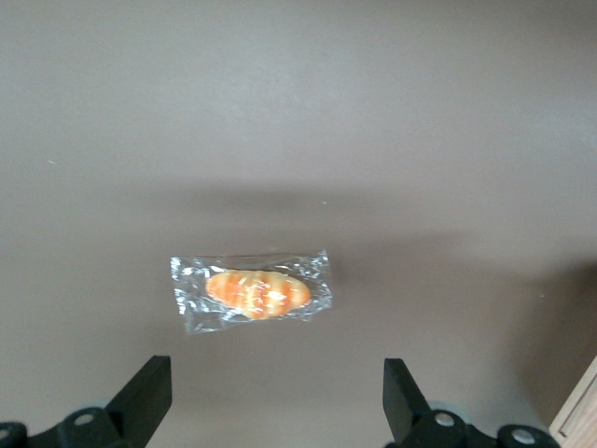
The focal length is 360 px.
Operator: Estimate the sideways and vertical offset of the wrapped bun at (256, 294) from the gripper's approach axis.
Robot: left 41 millimeters; down 77 millimeters
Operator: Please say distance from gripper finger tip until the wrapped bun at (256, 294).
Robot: 293 millimeters
